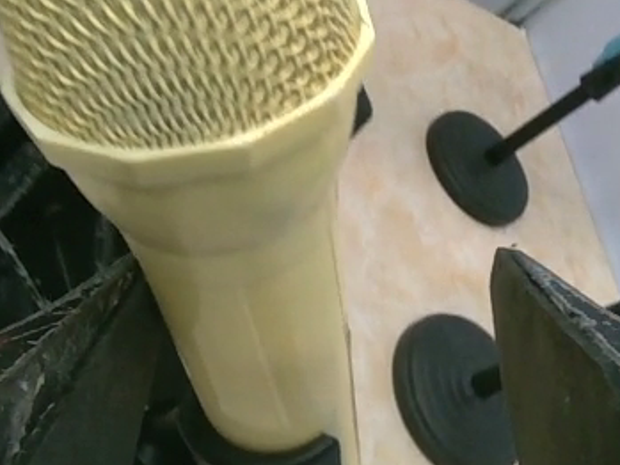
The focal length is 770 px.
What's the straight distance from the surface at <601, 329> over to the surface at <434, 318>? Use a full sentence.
The real-world distance between the surface at <601, 329> and the surface at <434, 318> is approximately 42.7 cm.
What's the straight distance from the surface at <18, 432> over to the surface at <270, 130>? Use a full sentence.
The real-world distance between the surface at <18, 432> and the surface at <270, 130> is approximately 4.5 cm.
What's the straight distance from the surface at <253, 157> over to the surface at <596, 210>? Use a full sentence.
The real-world distance between the surface at <253, 157> and the surface at <596, 210> is approximately 76.8 cm.
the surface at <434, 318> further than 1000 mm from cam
No
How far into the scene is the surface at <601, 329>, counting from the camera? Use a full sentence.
From the viewpoint of this photo, the surface at <601, 329> is 10.4 cm away.
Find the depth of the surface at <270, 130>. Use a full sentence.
The camera sees the surface at <270, 130> at a depth of 9.8 cm.
